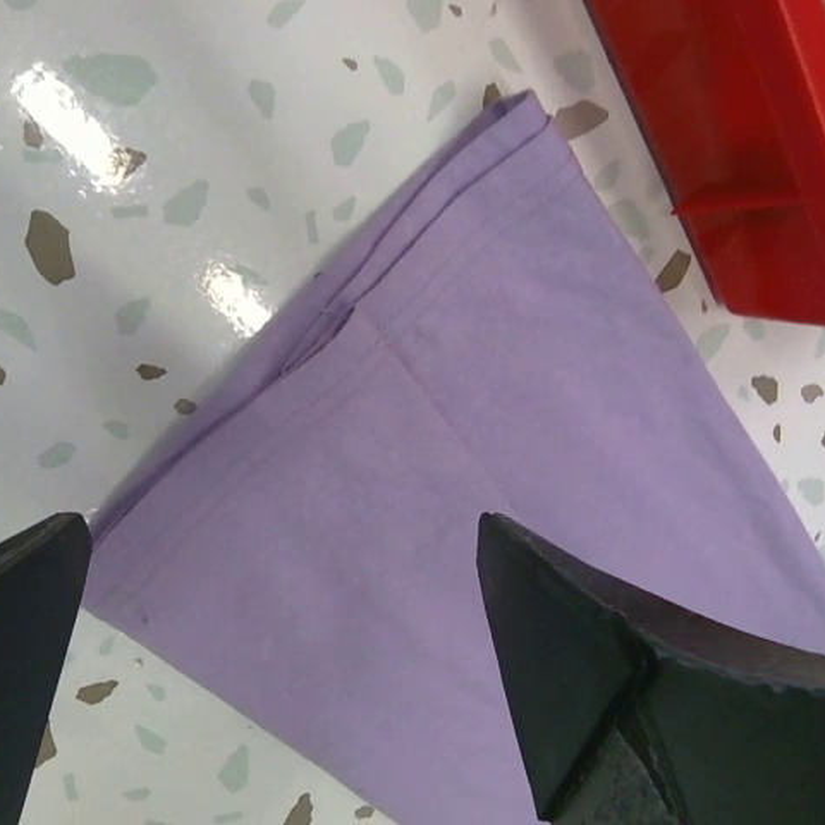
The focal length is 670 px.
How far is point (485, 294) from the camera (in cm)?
24.2
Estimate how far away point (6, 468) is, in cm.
20.3
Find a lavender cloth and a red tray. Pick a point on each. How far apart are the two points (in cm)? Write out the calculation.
Lavender cloth: at (487, 356), depth: about 24.8 cm
Red tray: at (736, 85), depth: about 19.9 cm
Offset in the image plane: about 10.0 cm
Depth offset = 24.8 - 19.9 = 4.9 cm
Straight-line distance = sqrt(offset in the image plane^2 + depth offset^2) = sqrt(10.0^2 + 4.9^2) = 11.1 cm
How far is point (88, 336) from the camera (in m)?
0.203
